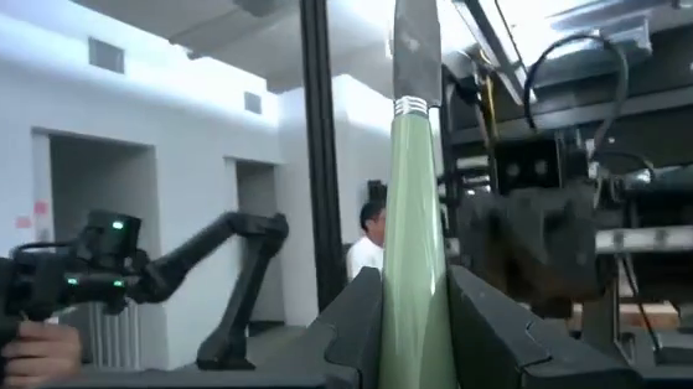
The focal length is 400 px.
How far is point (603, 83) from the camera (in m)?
3.782
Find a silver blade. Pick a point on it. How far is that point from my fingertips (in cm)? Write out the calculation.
Where the fingertips would meet: pixel (420, 287), depth ≈ 10.9 cm
Silver blade: pixel (417, 26), depth ≈ 14.7 cm
Forward = object depth - fingertip depth = 14.7 - 10.9 = 3.8 cm
Right of the fingertips ≈ 0.2 cm
Down from the fingertips ≈ -8.9 cm
Total distance = √(forward² + right² + down²) = √(3.8² + 0.2² + (-8.9)²) = 9.7 cm
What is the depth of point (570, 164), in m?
0.264
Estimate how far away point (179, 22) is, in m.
3.438
